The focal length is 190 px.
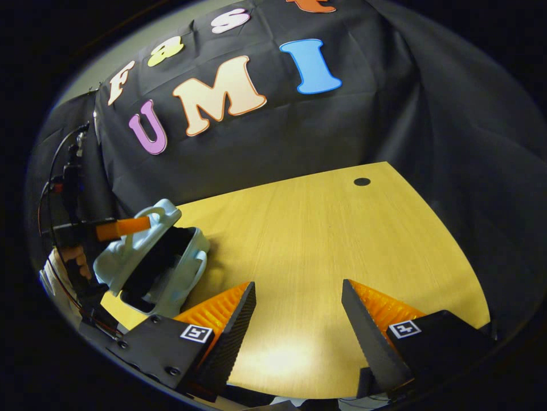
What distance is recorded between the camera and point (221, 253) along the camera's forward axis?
1.548 feet

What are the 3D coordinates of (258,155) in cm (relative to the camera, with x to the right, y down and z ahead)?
(-6.5, -22.9, 71.4)

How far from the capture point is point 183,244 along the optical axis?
481 mm

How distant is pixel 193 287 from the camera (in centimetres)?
38.4

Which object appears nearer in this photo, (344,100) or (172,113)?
(344,100)

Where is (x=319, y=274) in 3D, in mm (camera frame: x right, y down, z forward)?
(86, 150, 315)

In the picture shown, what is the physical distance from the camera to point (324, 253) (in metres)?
0.357

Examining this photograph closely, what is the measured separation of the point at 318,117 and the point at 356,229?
47.8 cm

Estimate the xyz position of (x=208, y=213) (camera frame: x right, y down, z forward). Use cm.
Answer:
(-27.0, 3.4, 72.2)

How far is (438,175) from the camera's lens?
22.01 inches

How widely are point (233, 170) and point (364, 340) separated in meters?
0.784

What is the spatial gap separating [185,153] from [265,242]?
616 millimetres

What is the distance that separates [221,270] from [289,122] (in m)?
0.598

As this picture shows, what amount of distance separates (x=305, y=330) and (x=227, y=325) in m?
0.221

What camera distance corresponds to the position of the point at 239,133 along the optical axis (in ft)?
2.184

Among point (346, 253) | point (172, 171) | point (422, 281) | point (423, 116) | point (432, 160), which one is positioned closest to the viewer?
point (422, 281)

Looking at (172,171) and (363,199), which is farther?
(172,171)

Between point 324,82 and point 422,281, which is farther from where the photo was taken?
point 324,82

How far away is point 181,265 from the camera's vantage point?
0.365 metres

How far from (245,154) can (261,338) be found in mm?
697

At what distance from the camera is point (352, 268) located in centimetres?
30.0

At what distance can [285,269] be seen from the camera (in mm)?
357

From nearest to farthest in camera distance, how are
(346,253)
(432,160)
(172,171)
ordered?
(346,253), (432,160), (172,171)
